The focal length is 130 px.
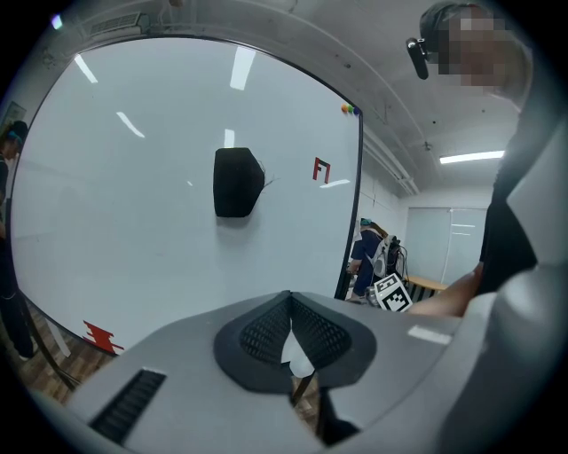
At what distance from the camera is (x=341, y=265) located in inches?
14.22

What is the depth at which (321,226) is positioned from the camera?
1.056 feet

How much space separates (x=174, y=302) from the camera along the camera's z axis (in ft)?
0.64

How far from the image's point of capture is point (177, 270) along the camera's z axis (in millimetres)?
200

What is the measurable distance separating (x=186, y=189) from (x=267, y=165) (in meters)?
0.16

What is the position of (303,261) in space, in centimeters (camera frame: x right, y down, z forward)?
(4.1, 8.2, 30.6)

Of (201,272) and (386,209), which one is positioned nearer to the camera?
(201,272)

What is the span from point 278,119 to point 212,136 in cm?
14.9

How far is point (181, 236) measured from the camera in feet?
0.66

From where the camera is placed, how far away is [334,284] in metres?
0.36

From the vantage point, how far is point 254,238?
256 mm

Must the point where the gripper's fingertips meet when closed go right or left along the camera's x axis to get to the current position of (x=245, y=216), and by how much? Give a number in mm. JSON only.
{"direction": "left", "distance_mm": 83}

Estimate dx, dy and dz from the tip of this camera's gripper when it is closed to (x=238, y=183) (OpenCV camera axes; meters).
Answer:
(-0.083, -0.121, 0.092)

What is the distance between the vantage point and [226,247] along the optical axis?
0.775ft

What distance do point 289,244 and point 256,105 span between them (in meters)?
0.32

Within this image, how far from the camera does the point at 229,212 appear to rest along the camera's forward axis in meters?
0.21

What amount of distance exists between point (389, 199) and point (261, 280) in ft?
11.73

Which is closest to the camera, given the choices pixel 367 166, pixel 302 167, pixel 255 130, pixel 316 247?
pixel 255 130

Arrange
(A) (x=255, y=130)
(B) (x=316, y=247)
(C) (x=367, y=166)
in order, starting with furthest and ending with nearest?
(C) (x=367, y=166) → (B) (x=316, y=247) → (A) (x=255, y=130)

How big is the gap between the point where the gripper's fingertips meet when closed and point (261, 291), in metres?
0.19

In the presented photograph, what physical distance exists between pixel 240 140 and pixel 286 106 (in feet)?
0.51

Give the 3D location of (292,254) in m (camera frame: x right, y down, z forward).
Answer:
(0.016, 0.064, 0.294)

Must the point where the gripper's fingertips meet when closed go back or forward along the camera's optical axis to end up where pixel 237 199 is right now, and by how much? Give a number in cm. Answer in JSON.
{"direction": "forward", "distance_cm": 9.7}

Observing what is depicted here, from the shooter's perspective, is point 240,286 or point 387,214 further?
point 387,214

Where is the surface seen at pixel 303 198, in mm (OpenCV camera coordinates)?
(40, -63, 294)

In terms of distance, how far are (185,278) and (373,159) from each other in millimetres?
3107
